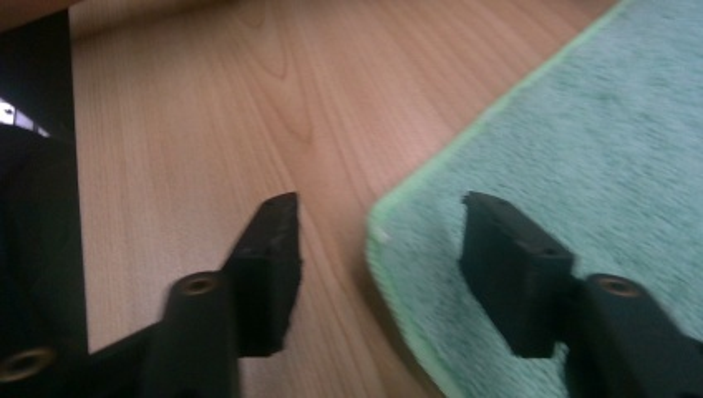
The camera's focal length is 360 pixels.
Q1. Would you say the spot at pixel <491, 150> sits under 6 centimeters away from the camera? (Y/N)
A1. N

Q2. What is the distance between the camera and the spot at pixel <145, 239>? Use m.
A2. 0.140

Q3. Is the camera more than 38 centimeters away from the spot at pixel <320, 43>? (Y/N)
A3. N

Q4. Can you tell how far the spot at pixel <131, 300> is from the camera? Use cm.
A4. 13.0

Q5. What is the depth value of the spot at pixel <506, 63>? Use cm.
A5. 15.6

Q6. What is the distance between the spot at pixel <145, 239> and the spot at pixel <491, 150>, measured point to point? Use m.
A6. 0.139

